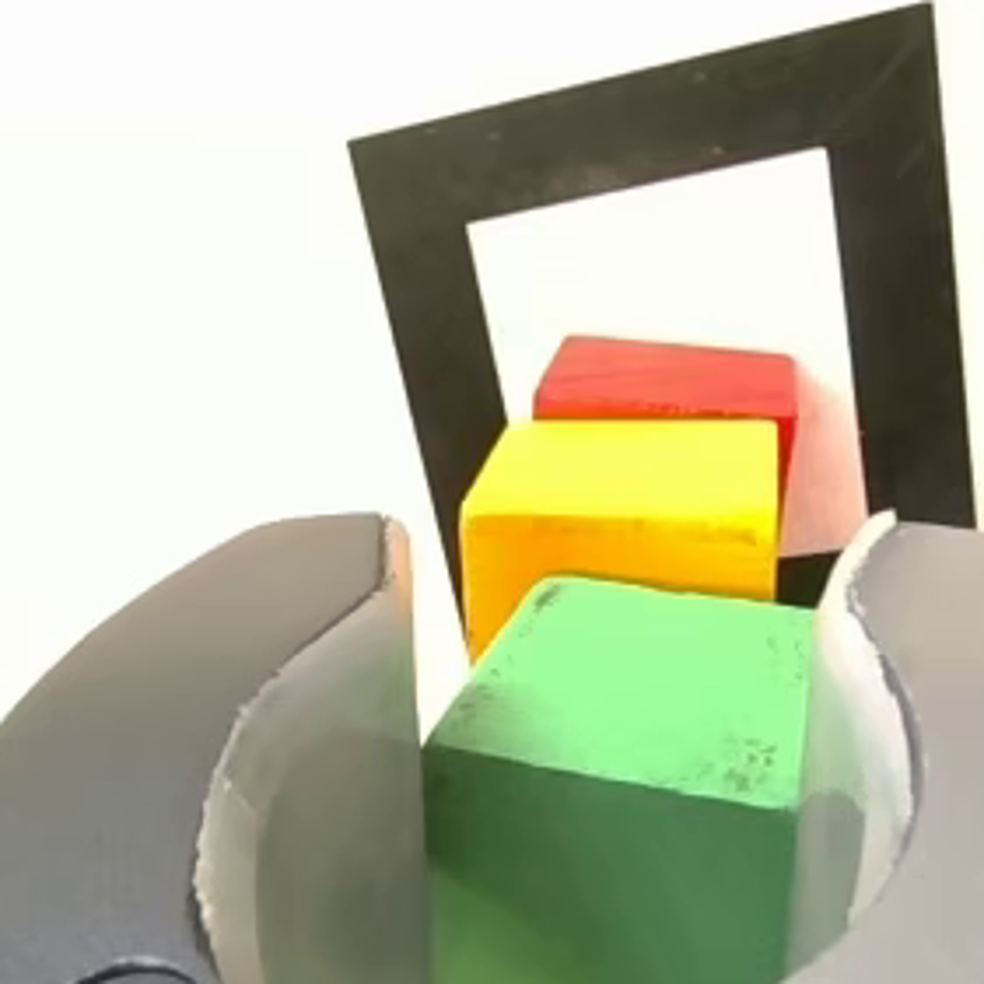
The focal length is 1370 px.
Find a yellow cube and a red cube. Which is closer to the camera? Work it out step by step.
Yellow cube: pixel (667, 506), depth ≈ 17.7 cm
Red cube: pixel (604, 376), depth ≈ 22.0 cm
Comparison: 17.7 < 22.0
Closer: yellow cube
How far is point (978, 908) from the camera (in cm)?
6.7
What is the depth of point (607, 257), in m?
0.24
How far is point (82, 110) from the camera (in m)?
0.25
